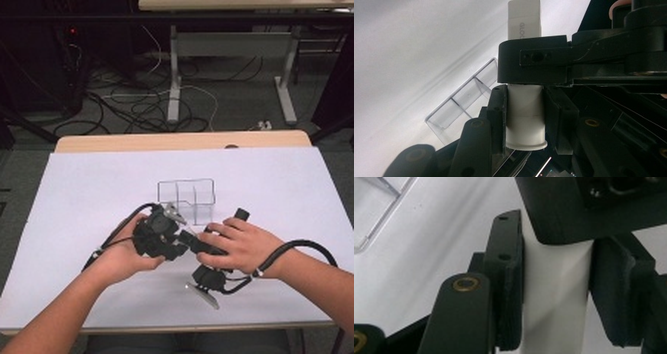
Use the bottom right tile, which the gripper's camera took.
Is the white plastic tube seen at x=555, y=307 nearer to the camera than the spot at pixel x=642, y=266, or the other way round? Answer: the spot at pixel x=642, y=266
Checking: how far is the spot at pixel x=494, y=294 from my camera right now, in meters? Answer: 0.08 meters
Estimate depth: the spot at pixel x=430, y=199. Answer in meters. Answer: 0.19 meters
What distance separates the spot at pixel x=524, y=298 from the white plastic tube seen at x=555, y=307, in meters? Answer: 0.01 meters
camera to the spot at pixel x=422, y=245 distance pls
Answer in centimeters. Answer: 19 centimeters
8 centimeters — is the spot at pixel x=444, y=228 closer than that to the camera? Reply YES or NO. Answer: NO
